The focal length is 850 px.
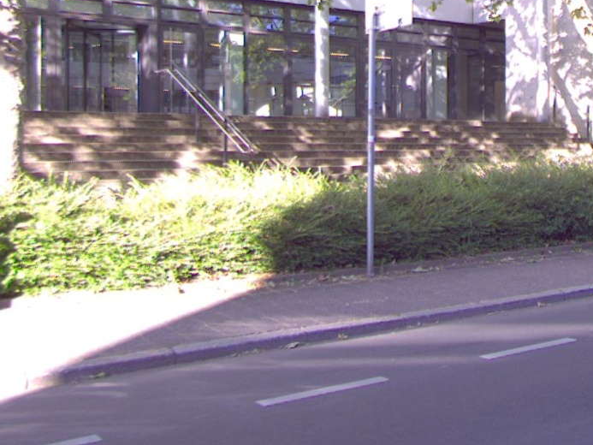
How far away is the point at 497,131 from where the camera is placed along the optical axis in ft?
71.4

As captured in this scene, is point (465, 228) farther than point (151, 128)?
No

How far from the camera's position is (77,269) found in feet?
27.9

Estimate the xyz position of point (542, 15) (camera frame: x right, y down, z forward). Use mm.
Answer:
(7079, -5718, 23484)

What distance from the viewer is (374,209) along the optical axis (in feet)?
34.4

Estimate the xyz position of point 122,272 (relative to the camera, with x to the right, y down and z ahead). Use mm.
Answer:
(-1646, 455, 8778)

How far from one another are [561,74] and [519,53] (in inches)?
71.3

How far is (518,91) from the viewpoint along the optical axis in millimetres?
25406

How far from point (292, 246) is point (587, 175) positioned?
460 cm

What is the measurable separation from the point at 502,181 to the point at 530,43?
14.7 m

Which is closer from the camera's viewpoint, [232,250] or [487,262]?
[232,250]

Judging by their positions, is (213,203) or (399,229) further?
(399,229)

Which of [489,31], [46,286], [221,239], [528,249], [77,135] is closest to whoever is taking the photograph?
[46,286]

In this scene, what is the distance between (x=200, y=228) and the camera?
9162 mm

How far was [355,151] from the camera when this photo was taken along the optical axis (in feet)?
60.5

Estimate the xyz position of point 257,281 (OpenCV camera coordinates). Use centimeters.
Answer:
(-38, 60, 938)

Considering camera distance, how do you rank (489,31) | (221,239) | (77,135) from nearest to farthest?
(221,239) → (77,135) → (489,31)

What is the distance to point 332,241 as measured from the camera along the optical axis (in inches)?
390

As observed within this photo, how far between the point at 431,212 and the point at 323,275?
1.93m

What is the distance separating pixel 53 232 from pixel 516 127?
54.1 ft

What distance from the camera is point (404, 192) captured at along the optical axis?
11.4 m

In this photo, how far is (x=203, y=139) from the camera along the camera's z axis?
17.1 metres

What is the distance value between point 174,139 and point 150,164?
131cm
